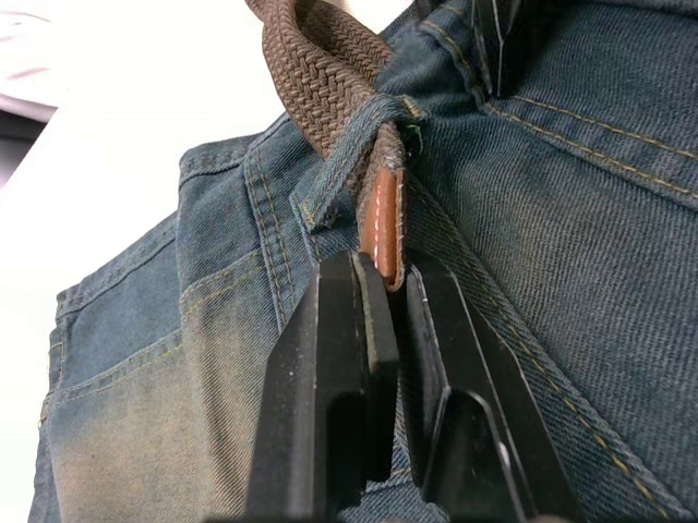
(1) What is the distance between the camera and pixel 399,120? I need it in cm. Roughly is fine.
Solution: 11 cm.
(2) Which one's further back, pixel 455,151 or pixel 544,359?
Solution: Pixel 455,151.
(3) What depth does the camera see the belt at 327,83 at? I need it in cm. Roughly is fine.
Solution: 13 cm.
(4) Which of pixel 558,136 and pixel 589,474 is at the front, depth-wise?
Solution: Pixel 589,474.
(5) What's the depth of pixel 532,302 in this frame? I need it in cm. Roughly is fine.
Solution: 10 cm.
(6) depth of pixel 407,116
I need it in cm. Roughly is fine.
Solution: 11 cm.
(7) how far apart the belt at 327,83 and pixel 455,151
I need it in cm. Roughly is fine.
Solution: 4 cm.
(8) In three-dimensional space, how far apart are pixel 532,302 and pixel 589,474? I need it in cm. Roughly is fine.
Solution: 4 cm.
